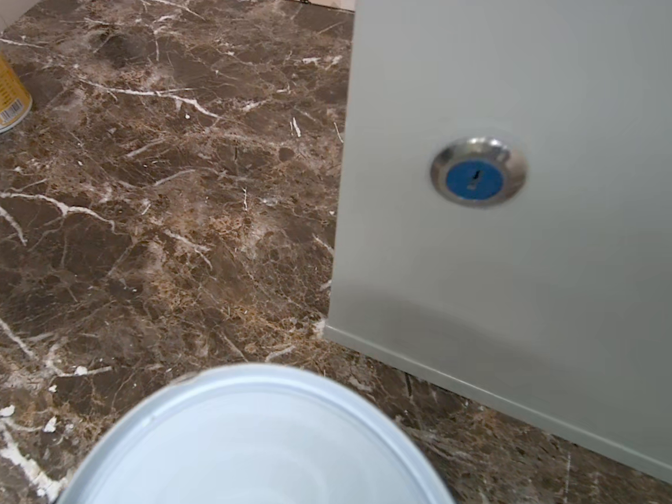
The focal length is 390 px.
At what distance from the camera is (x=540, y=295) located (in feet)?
0.561

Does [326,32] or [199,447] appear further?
[326,32]

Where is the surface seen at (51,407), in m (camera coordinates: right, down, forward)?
(-0.205, 0.106, 0.241)

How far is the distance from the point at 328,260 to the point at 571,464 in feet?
0.627

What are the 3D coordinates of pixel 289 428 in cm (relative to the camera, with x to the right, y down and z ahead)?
(-1.0, 3.6, 8.3)

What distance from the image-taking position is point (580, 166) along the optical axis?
0.123 meters

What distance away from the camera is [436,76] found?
11.4cm

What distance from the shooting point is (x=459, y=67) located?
0.111 meters

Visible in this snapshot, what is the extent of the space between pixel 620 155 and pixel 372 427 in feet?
0.297

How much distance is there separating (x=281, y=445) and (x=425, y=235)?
0.106m

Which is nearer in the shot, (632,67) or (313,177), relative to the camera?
(632,67)

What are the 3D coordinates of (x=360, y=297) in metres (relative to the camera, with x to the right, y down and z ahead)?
(0.012, 0.024, 0.224)

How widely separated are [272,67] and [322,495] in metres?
0.444

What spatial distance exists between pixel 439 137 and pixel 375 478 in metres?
0.092

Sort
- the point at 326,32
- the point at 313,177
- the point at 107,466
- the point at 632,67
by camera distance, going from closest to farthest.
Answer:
the point at 107,466, the point at 632,67, the point at 313,177, the point at 326,32

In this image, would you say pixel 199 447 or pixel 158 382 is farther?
pixel 158 382

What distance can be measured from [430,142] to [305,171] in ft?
0.806

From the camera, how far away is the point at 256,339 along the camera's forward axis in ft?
0.920

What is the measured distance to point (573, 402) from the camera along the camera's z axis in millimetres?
228

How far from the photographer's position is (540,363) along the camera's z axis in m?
0.210

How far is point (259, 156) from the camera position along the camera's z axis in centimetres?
37.5

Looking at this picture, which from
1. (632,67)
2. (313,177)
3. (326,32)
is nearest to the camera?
(632,67)

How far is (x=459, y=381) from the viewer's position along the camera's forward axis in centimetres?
25.8
